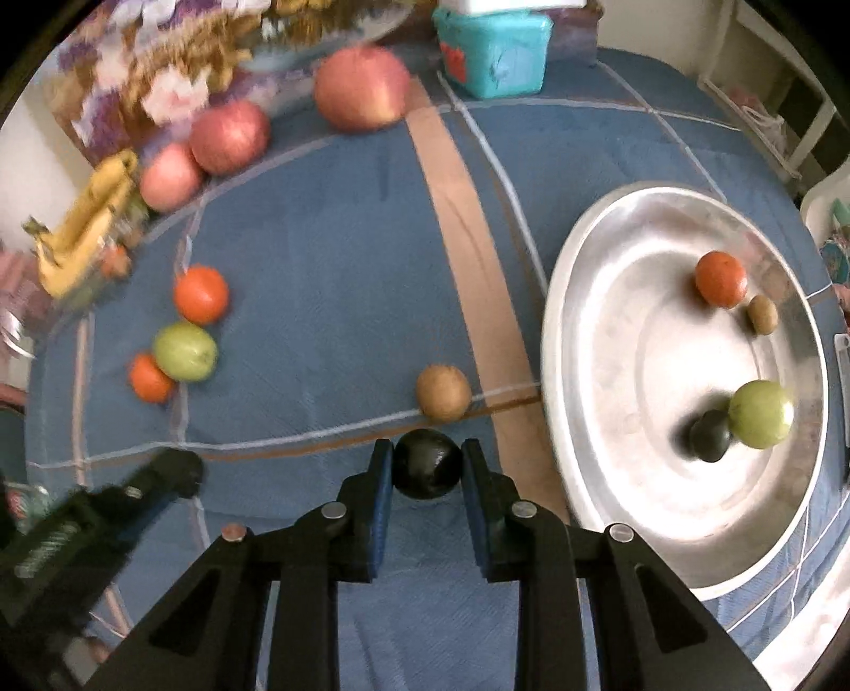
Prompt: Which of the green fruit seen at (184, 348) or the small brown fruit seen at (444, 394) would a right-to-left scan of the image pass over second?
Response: the green fruit

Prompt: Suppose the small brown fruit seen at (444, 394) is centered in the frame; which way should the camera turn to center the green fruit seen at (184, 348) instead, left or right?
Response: left

